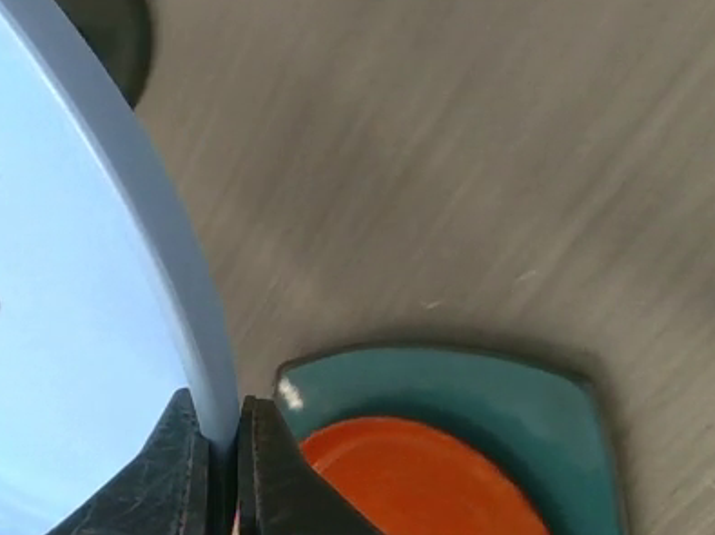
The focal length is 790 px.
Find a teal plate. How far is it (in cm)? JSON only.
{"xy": [512, 407], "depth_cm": 33.7}
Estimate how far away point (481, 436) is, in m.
0.351
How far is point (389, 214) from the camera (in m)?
0.398
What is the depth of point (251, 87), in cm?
45.0
